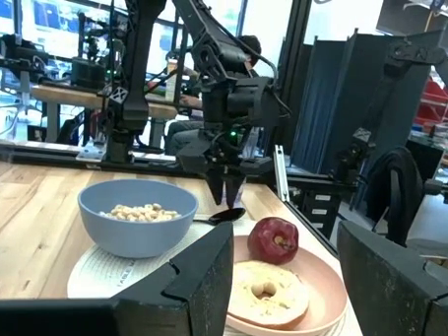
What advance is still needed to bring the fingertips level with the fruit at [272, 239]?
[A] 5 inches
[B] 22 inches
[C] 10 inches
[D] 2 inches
C
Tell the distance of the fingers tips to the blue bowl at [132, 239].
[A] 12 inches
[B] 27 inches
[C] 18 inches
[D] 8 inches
A
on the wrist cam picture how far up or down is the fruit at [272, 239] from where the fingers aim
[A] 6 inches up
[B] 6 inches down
B
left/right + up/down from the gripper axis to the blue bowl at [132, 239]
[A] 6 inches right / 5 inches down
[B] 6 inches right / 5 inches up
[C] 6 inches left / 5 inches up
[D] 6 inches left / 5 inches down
D
